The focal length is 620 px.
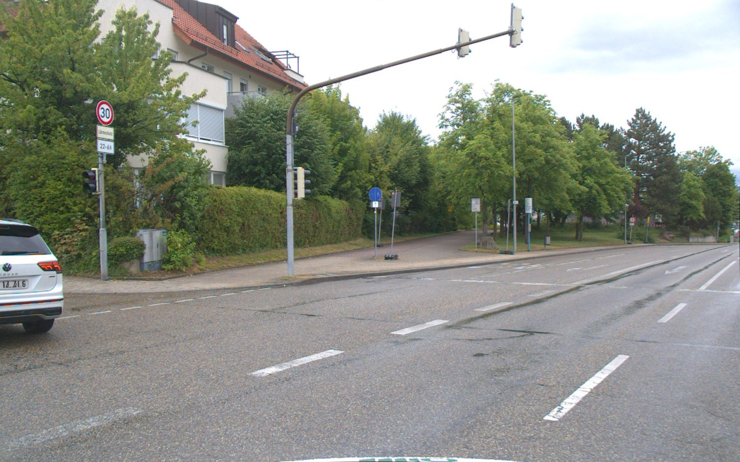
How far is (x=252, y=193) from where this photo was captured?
76.0ft

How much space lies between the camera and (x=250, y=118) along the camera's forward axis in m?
29.2

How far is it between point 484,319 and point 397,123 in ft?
132

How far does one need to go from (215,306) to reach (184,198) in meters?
7.13

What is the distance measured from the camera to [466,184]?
37164 millimetres

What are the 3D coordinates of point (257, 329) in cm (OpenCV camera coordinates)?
(-179, 148, 938)

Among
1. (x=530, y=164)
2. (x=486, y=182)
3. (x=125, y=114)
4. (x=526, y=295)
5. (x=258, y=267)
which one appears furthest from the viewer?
(x=530, y=164)

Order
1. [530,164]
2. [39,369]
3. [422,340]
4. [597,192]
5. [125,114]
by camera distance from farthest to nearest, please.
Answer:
[597,192], [530,164], [125,114], [422,340], [39,369]

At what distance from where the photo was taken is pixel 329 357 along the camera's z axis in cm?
731

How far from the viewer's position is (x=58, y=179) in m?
16.9

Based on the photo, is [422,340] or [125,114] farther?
[125,114]

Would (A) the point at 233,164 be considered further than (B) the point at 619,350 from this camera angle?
Yes

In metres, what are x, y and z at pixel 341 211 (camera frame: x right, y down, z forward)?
(-1.88, -0.82, 34.07)

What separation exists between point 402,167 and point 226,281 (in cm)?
2855

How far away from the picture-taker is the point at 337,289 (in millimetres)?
15369

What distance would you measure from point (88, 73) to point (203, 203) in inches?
183

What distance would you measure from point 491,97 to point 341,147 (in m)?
9.57

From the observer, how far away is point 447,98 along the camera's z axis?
38356 millimetres

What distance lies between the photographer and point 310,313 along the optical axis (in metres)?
11.3

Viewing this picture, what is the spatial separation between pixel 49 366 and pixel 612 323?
7942 millimetres

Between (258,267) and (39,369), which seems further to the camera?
(258,267)

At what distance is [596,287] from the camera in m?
16.0

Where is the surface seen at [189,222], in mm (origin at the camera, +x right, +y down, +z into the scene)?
(-5565, -133, 18515)
